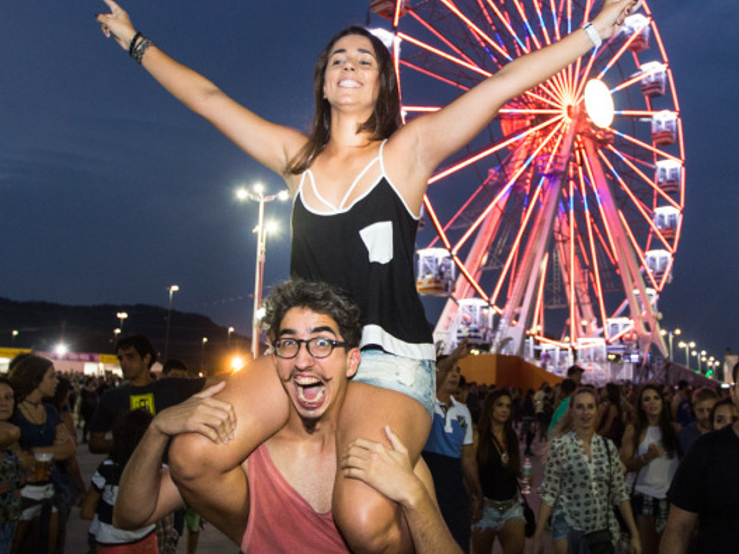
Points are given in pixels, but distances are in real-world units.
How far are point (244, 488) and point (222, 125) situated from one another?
1.36 m

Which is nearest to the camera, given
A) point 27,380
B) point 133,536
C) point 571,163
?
point 133,536

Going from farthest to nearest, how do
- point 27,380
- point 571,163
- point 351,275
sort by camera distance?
point 571,163
point 27,380
point 351,275

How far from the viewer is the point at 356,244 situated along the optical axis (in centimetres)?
241

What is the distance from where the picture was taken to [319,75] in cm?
282

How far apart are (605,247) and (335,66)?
2985cm

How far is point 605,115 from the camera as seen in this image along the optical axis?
87.2ft

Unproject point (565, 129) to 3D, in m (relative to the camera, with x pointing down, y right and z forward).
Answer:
(-5.12, 6.81, 26.40)

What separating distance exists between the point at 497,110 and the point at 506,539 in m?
5.11

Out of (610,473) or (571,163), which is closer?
(610,473)

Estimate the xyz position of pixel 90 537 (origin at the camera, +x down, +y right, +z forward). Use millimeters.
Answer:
(1824, -1959, 5414)

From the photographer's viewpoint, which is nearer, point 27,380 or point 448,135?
point 448,135

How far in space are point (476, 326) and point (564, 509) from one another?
23709 millimetres

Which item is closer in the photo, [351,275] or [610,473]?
[351,275]

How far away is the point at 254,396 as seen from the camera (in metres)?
2.19

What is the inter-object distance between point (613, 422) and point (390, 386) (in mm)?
8408

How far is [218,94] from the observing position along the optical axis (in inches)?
115

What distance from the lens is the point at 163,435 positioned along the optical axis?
2.20 metres

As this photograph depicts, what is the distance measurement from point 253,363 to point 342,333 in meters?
0.30

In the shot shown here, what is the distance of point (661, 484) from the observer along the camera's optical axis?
23.9 ft

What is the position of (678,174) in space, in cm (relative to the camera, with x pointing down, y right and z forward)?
(-402, 1204, 2992)

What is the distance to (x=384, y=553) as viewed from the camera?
1995 mm

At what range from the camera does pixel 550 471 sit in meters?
6.69
